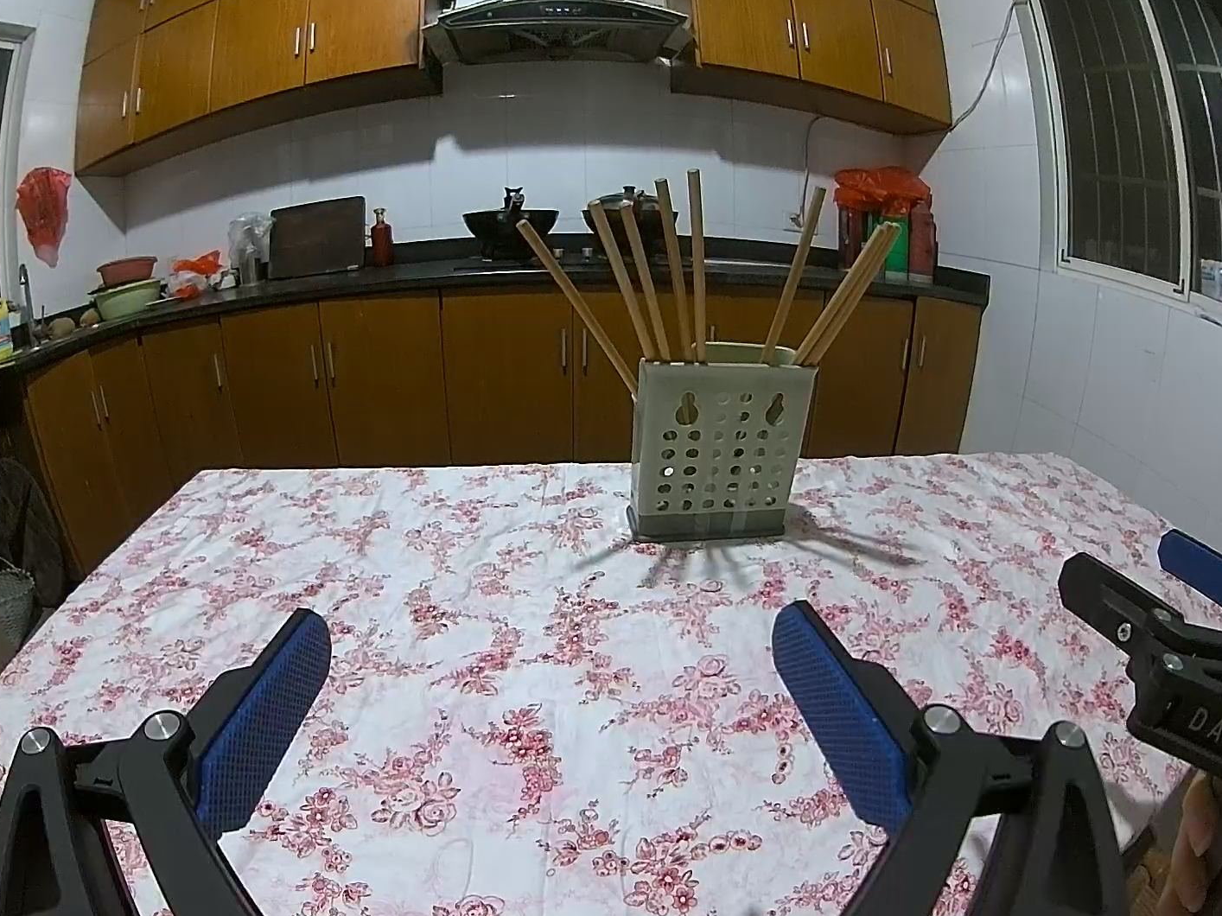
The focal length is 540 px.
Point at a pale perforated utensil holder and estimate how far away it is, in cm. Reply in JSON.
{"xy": [719, 428], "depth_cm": 37.4}
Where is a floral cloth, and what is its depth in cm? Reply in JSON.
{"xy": [551, 779], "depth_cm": 21.7}
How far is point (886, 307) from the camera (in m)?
1.482
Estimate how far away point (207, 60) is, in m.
1.240
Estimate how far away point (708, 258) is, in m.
1.953
